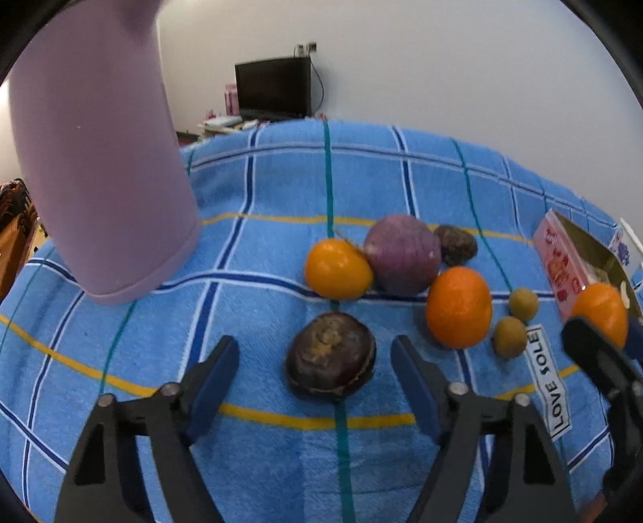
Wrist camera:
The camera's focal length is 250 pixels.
(1) Looking at the dark brown passion fruit @ (331,355), how wide is it in mm? Tell me briefly.
Solution: Close to 40 millimeters.
(2) Would the small orange fruit @ (338,271) make it through a 20 millimeters-wide passage?
Solution: no
(3) Which is farther out, the blue checked cloth or the small orange fruit @ (338,271)? Tell me briefly.
Solution: The small orange fruit, I'd say.
